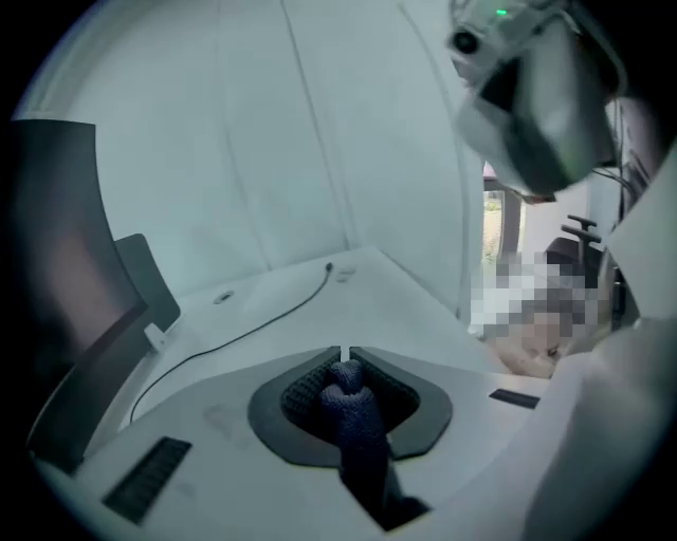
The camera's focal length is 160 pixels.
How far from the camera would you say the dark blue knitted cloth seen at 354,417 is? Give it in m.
0.062 m
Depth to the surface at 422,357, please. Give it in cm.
14.5 cm
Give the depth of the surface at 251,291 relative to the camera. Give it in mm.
402 mm
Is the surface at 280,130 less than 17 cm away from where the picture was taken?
no
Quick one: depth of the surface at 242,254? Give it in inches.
19.8 in
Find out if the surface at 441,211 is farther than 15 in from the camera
yes
